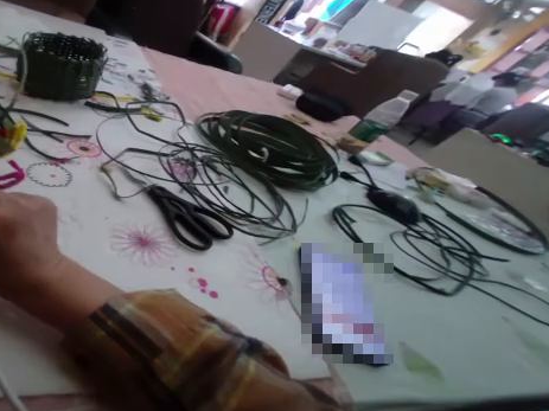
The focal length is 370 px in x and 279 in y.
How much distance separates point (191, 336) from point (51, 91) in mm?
513

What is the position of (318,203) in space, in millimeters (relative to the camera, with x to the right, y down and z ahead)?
(65, -9, 716)

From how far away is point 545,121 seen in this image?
3944mm

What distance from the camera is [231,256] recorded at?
461 mm

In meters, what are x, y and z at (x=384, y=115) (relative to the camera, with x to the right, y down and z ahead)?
(0.240, -0.285, 1.005)

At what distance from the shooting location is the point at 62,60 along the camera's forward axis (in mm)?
465

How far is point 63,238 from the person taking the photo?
33.6cm

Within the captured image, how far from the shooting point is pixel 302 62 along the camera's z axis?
3.817 m

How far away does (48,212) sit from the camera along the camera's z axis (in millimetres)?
232

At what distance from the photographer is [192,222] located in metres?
0.453

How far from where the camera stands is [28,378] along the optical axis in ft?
0.758

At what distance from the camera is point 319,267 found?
20.98 inches

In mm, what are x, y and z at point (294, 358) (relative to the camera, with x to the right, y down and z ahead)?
(10, 182, 399)

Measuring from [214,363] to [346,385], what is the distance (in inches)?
7.92

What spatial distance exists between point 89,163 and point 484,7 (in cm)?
886.9
